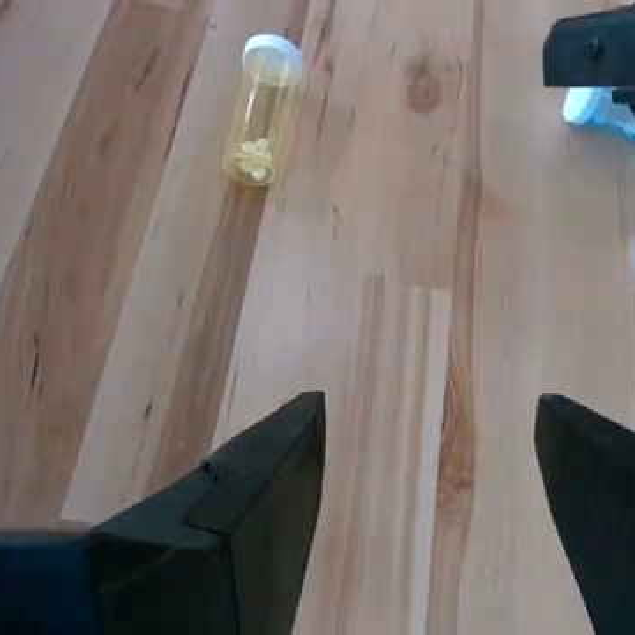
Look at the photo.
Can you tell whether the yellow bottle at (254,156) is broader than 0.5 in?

Yep.

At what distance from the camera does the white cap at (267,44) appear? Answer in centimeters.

24.4

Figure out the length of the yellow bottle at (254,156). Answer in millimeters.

65

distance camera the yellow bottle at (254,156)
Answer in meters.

0.248

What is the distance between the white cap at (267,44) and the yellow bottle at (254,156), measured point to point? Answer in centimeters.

4.7

